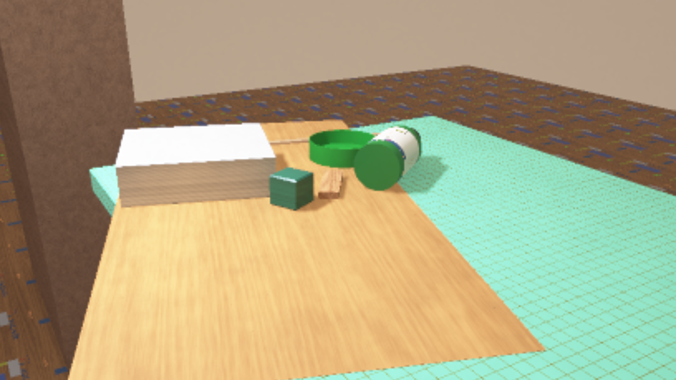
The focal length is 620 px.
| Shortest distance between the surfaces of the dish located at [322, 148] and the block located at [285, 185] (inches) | 4.2 inches |
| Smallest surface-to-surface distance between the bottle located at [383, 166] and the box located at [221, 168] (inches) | 3.5 inches |
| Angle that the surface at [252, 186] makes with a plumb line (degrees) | 0° |
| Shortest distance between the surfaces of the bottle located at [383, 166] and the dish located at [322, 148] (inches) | 0.4 inches |
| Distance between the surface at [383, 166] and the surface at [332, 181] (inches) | 2.3 inches |
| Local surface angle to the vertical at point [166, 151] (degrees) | 90° |
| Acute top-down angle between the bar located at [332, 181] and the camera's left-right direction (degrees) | 86° |
